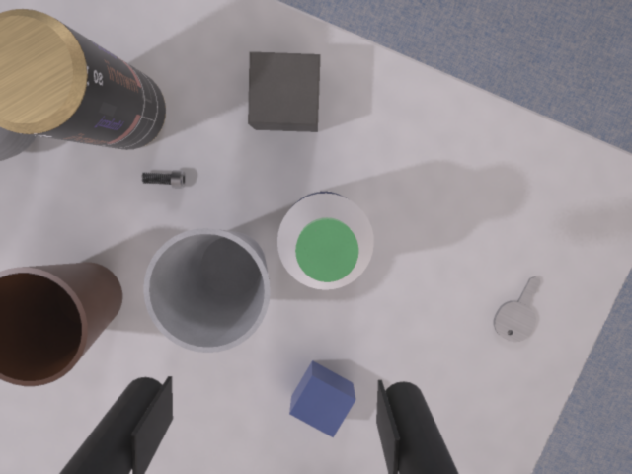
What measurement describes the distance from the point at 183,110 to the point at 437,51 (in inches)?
40.12

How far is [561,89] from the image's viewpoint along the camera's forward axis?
49.49 inches

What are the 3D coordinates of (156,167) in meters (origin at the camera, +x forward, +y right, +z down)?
(0.367, -0.109, -0.047)

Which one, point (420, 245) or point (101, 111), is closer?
point (101, 111)

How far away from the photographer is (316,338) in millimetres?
380

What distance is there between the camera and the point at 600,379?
4.368 feet

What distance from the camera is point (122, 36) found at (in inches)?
14.10

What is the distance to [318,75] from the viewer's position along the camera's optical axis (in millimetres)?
320

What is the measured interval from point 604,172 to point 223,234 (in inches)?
10.38

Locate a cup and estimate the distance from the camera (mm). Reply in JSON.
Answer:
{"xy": [207, 289], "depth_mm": 365}

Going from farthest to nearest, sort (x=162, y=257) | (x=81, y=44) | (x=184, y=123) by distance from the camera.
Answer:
(x=184, y=123) > (x=162, y=257) > (x=81, y=44)

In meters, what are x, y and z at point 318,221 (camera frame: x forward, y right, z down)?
(0.253, 0.001, -0.007)

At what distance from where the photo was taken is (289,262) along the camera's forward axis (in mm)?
283

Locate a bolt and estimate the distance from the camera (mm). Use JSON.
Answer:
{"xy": [165, 179], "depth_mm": 358}

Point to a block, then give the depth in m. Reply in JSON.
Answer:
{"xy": [322, 399], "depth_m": 0.354}

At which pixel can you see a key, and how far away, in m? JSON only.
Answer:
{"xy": [517, 315], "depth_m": 0.375}

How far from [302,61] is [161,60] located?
0.105 m

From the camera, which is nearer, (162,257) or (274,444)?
(162,257)

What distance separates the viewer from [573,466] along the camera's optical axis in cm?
135.5

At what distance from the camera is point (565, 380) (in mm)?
384

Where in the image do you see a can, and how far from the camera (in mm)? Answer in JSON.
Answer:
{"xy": [72, 86], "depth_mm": 231}

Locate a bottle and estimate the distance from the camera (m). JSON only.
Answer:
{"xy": [325, 240], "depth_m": 0.254}

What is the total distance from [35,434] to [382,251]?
28.2cm
